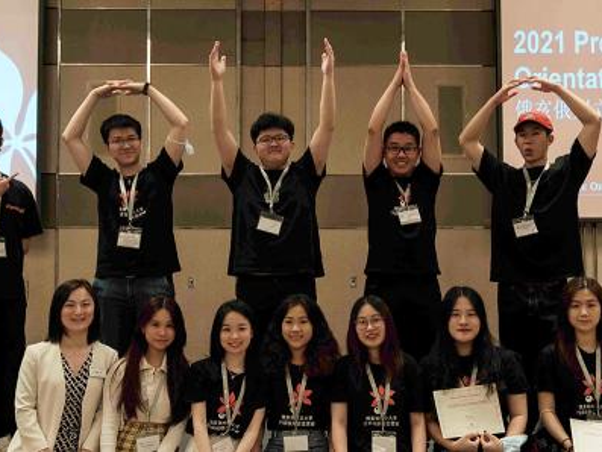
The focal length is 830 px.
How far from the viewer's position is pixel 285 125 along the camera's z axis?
12.4ft

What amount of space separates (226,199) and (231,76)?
100cm

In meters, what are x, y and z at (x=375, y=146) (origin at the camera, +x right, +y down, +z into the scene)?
(0.35, -0.37, 3.86)

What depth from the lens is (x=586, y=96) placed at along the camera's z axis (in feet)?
21.2

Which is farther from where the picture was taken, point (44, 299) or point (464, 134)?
point (44, 299)

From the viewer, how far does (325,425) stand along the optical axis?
11.7ft

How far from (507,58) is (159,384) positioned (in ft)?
13.9

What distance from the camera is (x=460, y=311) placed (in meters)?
3.50

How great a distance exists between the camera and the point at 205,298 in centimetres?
666

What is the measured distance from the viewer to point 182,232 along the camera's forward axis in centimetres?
666

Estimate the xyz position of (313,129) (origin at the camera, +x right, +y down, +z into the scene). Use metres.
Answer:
(0.10, -0.78, 6.73)

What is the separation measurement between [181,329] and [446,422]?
3.91 feet

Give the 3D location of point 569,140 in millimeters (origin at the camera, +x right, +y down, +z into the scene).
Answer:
(2095, -670, 6529)

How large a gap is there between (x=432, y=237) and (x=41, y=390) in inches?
73.4

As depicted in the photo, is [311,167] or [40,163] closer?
[311,167]

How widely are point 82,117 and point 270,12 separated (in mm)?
3194

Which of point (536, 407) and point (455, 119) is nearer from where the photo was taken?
point (536, 407)

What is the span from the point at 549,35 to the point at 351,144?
1.76m

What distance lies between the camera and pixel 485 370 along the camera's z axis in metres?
3.50

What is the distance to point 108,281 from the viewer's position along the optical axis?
12.5 ft

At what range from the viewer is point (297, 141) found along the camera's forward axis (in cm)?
676
